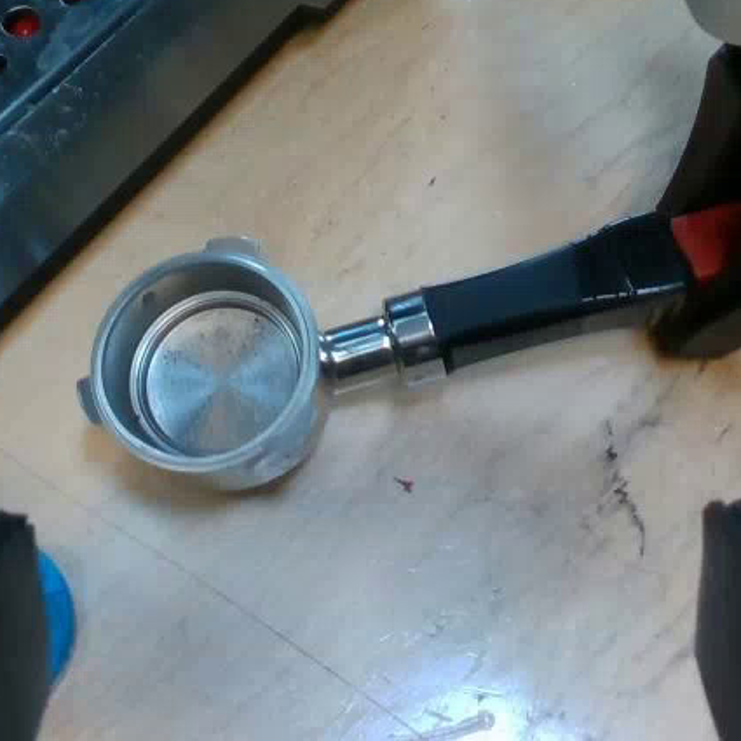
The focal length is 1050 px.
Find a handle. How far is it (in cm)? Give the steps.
Pixel: (611, 279)
Endpoints: (436, 339), (682, 255)
Size in the image = sqrt((682 - 436)^2 + (339 - 255)^2) = 260 px
Actual size ≈ 7.0 cm
Distance = focal length * actual size / size in the image = 1050 * 7.0 / 260 = 28.3 cm
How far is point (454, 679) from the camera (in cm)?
27.3
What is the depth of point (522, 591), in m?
0.28
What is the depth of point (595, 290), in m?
0.29
